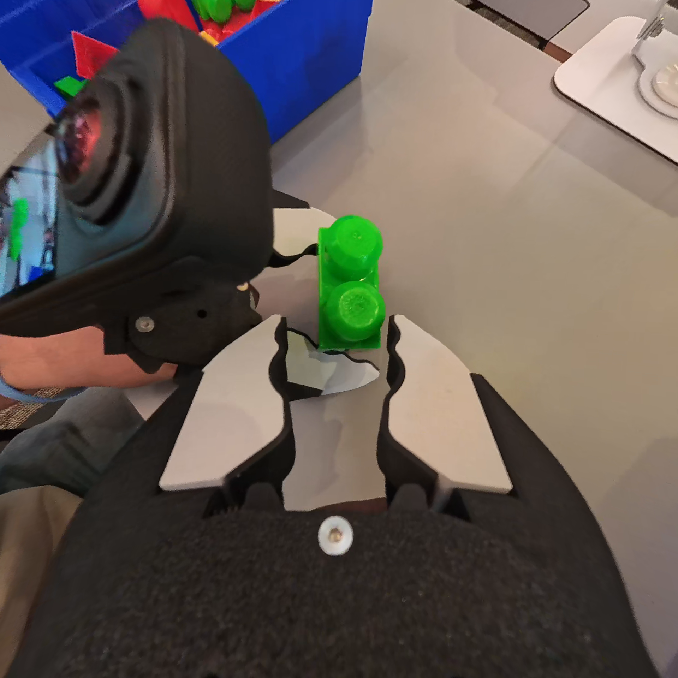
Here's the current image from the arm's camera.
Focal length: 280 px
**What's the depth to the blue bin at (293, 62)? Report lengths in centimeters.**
25.3

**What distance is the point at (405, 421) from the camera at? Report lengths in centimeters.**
7.5

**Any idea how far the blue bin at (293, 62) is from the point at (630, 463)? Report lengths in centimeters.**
43.2

